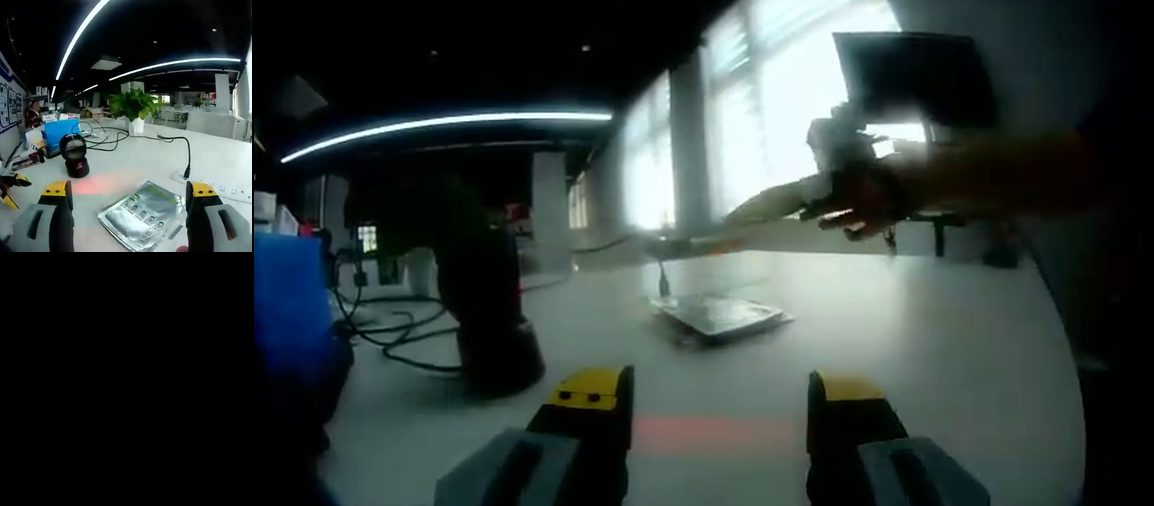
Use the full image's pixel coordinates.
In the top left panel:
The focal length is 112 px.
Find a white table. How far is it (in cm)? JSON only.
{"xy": [132, 168], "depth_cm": 36.7}
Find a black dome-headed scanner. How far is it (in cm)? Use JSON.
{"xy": [76, 161], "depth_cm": 30.0}
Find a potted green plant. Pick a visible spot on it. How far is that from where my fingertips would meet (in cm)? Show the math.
Where the fingertips would meet: pixel (142, 174), depth: about 12.8 cm
Potted green plant: pixel (133, 107), depth: about 70.0 cm
Ahead = object depth - fingertip depth = 70.0 - 12.8 = 57.2 cm
Right of the fingertips: about -1.3 cm
Down from the fingertips: about -19.2 cm
Distance = sqrt(ahead^2 + right^2 + down^2) = sqrt(57.2^2 + (-1.3)^2 + (-19.2)^2) = 60.4 cm
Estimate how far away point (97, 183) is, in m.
0.281
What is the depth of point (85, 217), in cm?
16.5
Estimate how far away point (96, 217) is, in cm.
17.1
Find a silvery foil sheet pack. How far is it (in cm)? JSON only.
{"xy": [141, 221], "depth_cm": 15.5}
